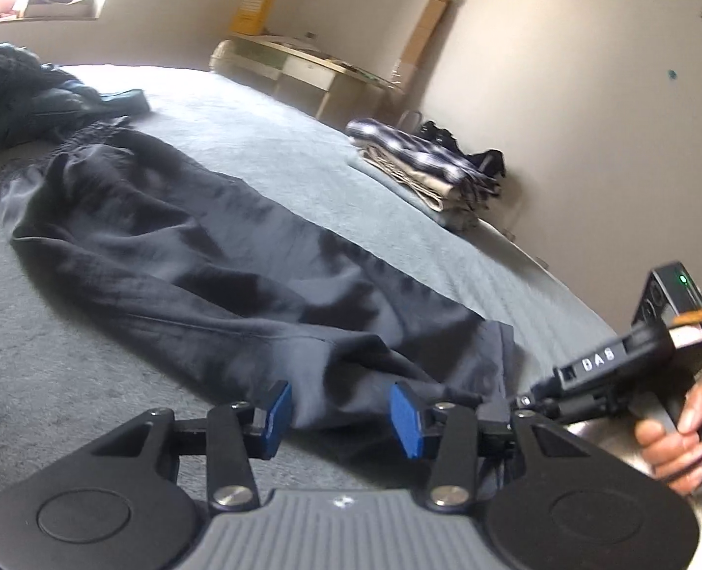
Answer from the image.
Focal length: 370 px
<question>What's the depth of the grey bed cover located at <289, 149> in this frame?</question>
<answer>0.584m</answer>
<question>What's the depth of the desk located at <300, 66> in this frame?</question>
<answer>1.487m</answer>
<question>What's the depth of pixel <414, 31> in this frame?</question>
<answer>1.550m</answer>
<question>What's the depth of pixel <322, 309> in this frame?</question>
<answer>0.252m</answer>
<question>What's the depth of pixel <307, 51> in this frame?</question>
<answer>1.530m</answer>
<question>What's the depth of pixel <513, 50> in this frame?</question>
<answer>1.362m</answer>
